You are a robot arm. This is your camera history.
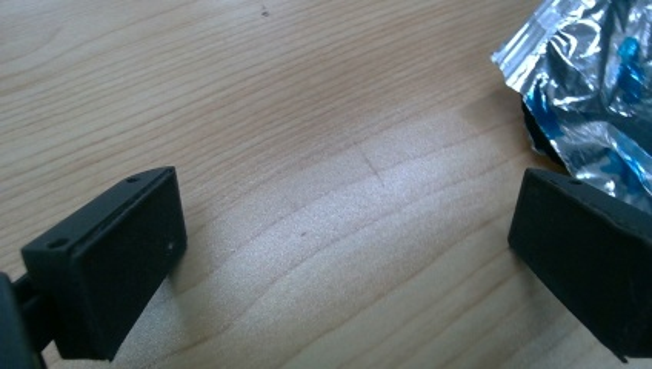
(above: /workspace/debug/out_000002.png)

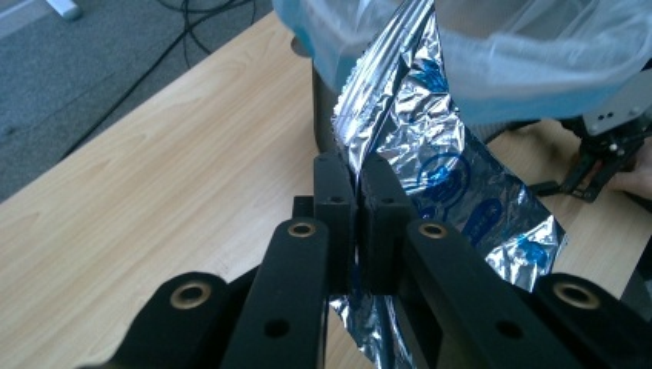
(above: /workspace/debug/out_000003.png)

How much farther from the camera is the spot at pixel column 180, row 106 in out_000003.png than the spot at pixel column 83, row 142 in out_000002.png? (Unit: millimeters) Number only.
331
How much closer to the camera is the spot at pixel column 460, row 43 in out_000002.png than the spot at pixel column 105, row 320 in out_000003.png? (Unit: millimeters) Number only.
214
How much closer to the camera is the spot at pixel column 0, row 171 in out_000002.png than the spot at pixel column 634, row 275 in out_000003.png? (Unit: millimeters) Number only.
308
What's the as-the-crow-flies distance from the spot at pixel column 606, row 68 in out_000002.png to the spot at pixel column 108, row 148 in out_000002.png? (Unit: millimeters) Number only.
166
